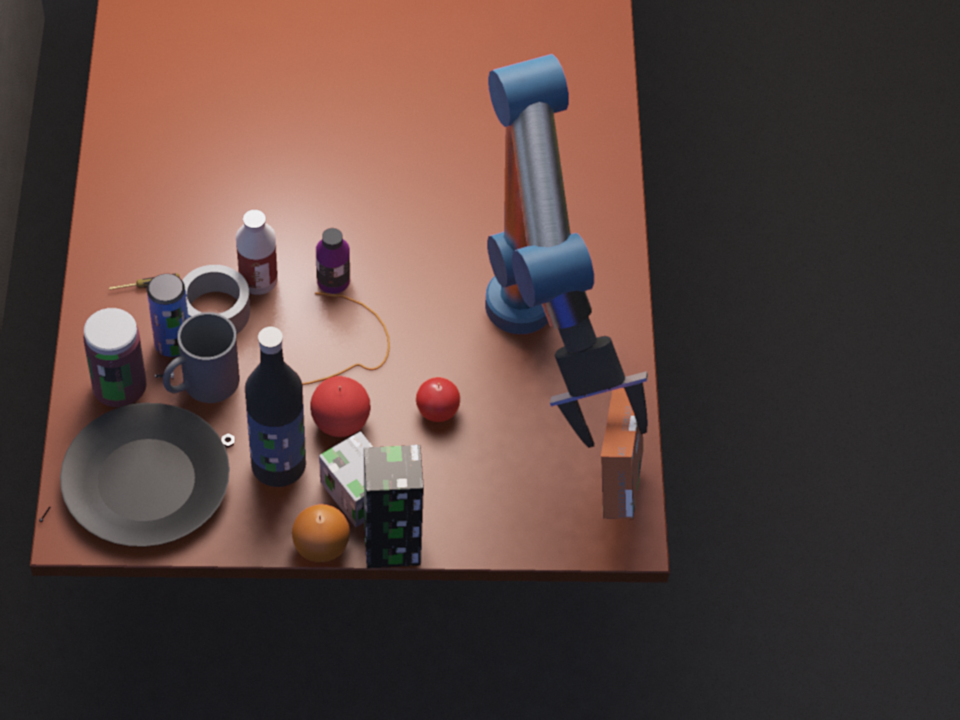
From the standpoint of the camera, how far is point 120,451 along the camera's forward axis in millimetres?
3039

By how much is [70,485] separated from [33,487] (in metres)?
1.107

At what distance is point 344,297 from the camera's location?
3.205 m

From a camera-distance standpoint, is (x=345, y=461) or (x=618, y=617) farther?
(x=618, y=617)

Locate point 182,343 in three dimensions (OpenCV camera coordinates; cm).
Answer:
(-41.0, -2.3, 305.7)

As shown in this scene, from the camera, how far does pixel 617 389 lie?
3.004 metres

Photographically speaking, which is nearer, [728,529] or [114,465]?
[114,465]

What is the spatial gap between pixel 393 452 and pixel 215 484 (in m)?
0.308

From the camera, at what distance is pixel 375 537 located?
288.9 cm

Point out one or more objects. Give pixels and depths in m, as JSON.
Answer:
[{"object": "can", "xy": [167, 311], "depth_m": 3.042}]

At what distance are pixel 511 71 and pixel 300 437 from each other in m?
0.562

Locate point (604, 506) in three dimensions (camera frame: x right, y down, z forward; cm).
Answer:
(16.2, 19.0, 287.6)

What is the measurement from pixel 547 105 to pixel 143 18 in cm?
92.9

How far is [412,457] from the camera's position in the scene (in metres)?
2.822

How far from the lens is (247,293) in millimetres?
3146

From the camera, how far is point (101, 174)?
3321 millimetres

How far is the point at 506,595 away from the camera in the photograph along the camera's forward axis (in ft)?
13.037

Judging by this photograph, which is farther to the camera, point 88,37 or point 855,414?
point 88,37
